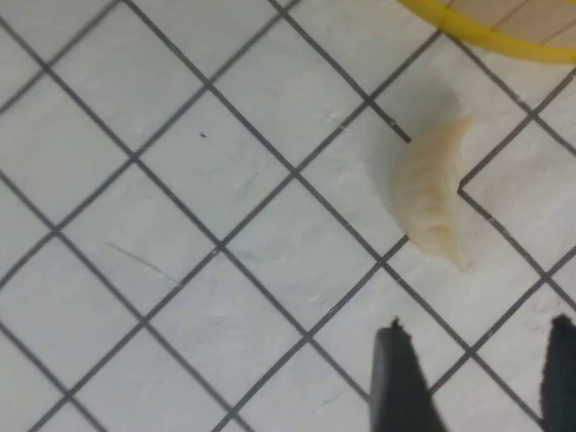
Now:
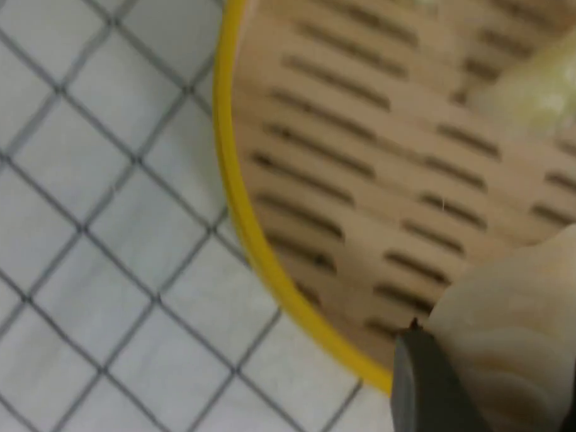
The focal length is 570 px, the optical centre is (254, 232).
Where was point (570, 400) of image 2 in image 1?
on the gripper
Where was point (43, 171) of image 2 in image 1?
out of view
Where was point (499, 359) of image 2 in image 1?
moved
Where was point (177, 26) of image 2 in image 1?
out of view
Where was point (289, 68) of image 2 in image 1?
out of view
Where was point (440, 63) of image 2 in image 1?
out of view
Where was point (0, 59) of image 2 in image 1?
out of view
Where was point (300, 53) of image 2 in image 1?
out of view
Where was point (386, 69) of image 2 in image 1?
out of view
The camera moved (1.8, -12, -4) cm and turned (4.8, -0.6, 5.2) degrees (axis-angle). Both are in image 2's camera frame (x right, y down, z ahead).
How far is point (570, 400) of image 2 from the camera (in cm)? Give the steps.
Match in image 1: it moves with the camera, so can't triangulate
Depth by eye ≈ 8.8 cm
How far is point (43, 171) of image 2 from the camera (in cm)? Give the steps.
Match in image 1: out of view, so can't triangulate
Depth by eye ≈ 27.2 cm
